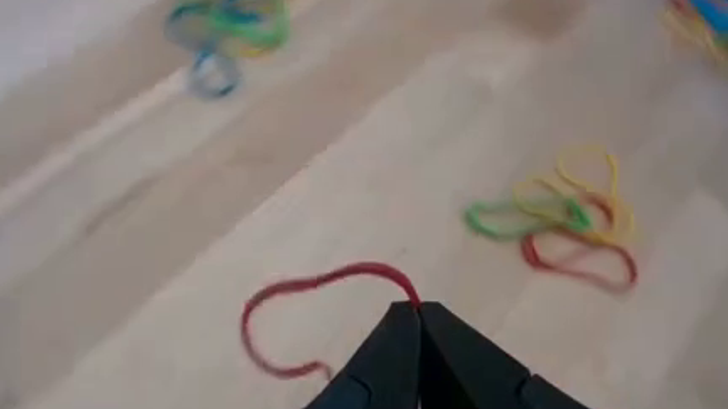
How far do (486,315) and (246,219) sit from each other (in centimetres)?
14.4

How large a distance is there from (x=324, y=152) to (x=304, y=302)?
9.3 cm

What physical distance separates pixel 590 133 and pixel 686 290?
119mm

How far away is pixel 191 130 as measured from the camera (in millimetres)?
313

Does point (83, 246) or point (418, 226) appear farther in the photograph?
point (418, 226)

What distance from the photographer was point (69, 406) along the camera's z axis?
0.779 ft

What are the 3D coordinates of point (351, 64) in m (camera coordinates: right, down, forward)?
(-0.009, -0.091, 0.360)

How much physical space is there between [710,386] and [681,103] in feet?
0.683

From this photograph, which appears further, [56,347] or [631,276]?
[631,276]

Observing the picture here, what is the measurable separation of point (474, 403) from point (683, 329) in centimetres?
32.7

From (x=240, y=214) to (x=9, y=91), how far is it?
0.145m

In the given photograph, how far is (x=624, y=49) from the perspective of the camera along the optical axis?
42.6 cm

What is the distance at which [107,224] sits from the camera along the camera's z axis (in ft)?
0.912

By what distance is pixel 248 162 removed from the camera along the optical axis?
1.026ft

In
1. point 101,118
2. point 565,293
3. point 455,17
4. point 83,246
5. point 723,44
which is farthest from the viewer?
point 723,44

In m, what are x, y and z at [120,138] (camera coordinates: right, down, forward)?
(-0.135, -0.036, 0.300)

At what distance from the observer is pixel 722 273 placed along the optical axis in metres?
0.357

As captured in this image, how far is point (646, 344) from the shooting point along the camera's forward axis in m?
0.322

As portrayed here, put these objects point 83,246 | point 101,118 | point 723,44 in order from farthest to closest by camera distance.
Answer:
point 723,44, point 101,118, point 83,246

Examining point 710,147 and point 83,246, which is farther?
point 710,147

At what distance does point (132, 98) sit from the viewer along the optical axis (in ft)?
1.027

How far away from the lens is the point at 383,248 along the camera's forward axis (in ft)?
1.014

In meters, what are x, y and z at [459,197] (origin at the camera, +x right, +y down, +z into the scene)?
(0.058, -0.004, 0.336)
